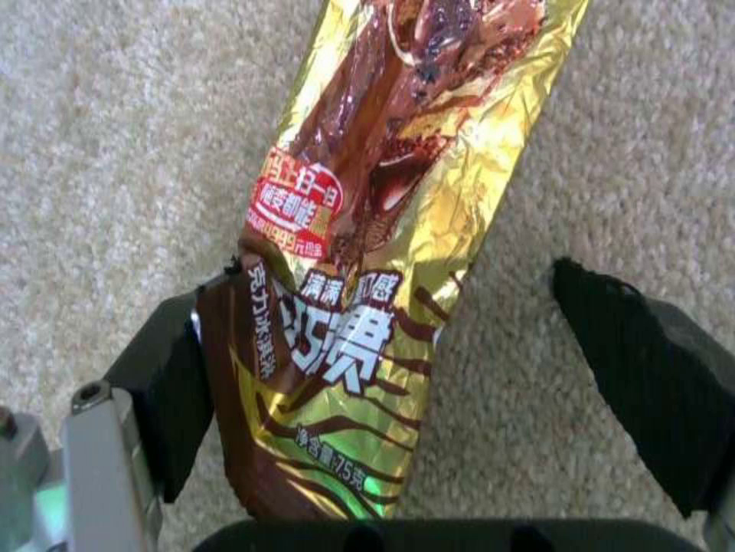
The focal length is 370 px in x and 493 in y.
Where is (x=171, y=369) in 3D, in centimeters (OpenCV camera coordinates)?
(-4.3, 1.5, 8.1)

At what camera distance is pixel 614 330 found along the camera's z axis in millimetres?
92

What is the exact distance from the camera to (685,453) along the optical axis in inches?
2.97

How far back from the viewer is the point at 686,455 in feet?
0.247

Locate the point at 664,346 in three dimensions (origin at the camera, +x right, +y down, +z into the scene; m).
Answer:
(0.063, 0.011, 0.079)

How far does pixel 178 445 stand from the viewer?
83 mm

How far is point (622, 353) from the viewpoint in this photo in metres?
0.090

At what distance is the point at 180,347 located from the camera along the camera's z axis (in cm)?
8.6

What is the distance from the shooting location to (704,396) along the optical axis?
7.2 cm

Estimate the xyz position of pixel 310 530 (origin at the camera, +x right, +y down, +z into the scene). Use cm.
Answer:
(-0.8, 2.6, 5.0)

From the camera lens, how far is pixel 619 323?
0.091m

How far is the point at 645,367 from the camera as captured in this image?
0.274 feet
